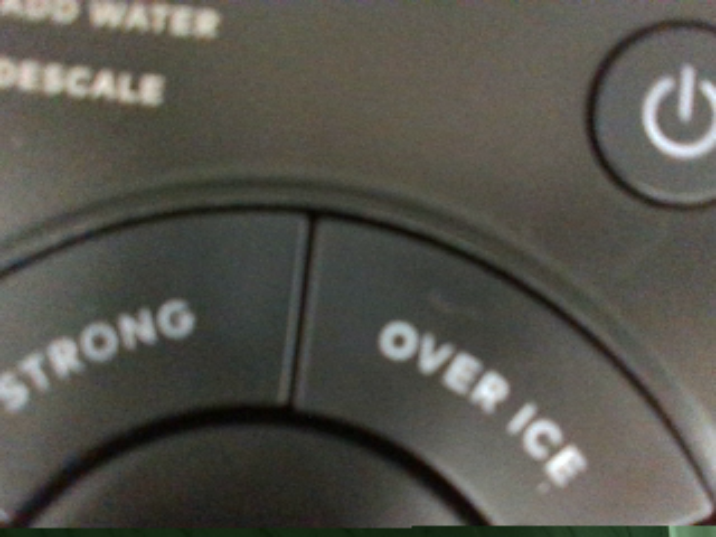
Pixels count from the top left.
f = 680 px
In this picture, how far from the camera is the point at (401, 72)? It's roughly 4.6cm from the lens.
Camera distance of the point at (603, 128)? 4.5cm, roughly.
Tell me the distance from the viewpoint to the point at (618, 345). 4.5cm from the camera.
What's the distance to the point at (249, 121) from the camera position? Maybe 4.5cm.
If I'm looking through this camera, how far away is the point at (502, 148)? Close to 4.6cm.
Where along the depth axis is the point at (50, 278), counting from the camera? The camera is 4.5cm from the point at (50, 278).
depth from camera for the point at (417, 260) About 4.5cm.
